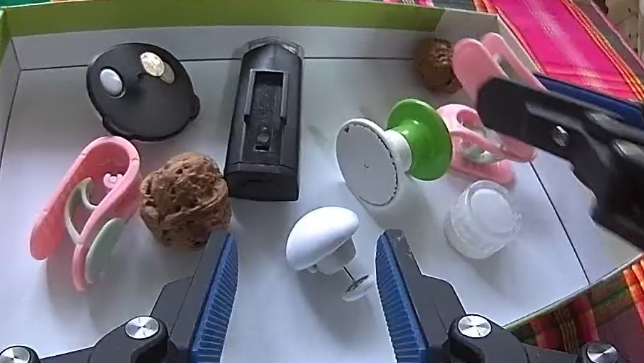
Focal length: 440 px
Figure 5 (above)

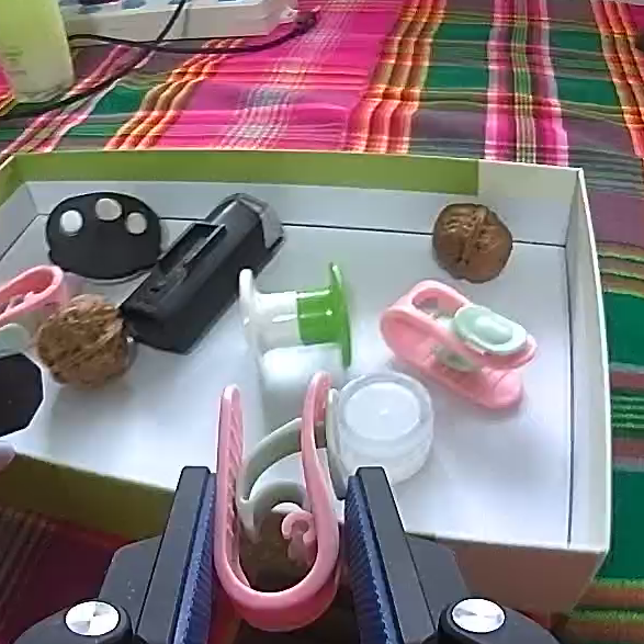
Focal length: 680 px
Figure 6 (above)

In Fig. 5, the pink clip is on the left.
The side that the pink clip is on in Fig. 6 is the right.
